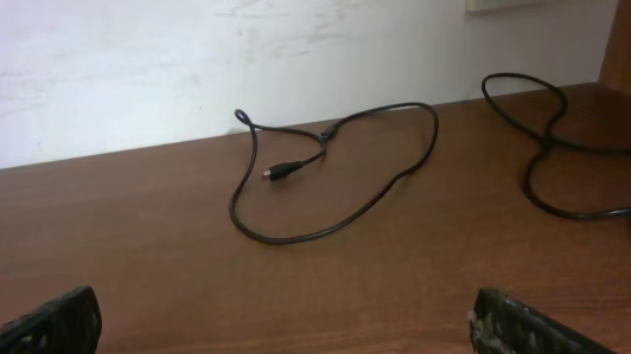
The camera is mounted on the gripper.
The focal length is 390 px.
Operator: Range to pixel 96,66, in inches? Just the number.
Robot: 21
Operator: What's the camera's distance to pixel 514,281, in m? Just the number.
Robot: 0.32
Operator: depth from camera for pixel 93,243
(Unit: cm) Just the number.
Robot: 40
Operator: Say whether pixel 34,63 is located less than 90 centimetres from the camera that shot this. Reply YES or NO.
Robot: YES
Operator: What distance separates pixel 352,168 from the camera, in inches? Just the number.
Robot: 19
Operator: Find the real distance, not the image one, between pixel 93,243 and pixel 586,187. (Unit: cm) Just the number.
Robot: 53
